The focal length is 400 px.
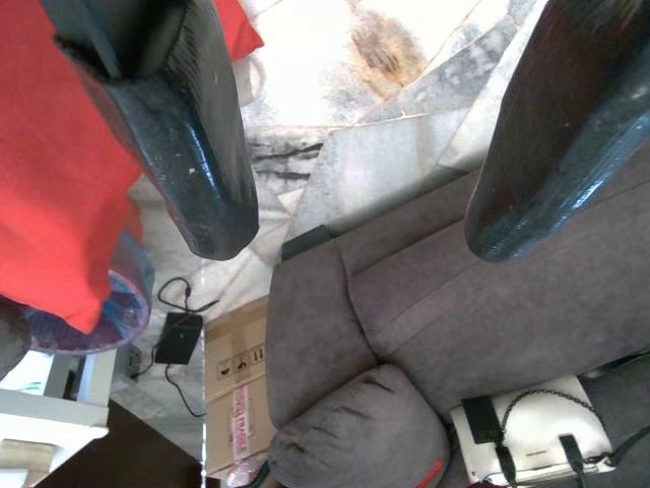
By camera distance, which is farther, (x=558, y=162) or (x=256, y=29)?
(x=256, y=29)

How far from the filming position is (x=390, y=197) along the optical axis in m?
1.02

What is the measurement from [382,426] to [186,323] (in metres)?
0.71

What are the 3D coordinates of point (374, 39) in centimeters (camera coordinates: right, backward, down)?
(8.6, -74.2, -39.4)

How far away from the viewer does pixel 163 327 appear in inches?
46.60

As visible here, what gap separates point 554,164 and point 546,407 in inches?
37.70

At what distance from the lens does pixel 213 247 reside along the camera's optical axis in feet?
0.29

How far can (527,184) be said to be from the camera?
0.07 m

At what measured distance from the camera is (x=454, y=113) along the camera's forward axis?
2.906ft

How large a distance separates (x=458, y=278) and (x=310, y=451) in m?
0.39

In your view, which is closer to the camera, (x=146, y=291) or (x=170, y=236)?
(x=146, y=291)

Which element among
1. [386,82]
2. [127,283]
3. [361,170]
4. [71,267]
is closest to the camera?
[71,267]

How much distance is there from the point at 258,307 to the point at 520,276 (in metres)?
0.72

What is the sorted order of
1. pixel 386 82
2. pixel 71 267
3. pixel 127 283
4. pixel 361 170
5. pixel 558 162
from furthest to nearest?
pixel 361 170 → pixel 386 82 → pixel 127 283 → pixel 71 267 → pixel 558 162

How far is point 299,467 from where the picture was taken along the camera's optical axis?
667 mm

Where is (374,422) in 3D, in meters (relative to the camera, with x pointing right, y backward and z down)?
(0.076, -0.663, 0.287)

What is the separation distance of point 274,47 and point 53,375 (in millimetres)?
1051

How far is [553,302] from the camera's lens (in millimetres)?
700

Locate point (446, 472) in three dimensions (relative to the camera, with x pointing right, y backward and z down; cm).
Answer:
(28.3, -95.3, 53.2)

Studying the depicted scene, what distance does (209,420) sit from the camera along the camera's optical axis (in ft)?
3.37

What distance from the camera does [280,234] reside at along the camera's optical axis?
1.03m

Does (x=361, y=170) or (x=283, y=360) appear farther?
(x=361, y=170)

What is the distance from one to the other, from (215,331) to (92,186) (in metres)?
0.86
